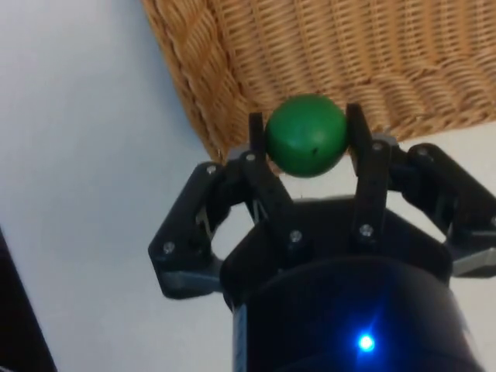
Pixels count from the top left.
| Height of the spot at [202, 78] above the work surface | 47mm. |
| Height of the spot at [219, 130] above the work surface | 53mm. |
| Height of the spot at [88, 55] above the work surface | 0mm. |
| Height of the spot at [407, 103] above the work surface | 43mm. |
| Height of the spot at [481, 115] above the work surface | 57mm. |
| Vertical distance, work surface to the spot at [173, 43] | 66mm. |
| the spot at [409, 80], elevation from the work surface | 22mm. |
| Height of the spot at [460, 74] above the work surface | 27mm. |
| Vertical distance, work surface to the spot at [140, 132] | 0mm. |
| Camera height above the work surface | 366mm. |
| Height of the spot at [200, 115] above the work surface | 56mm. |
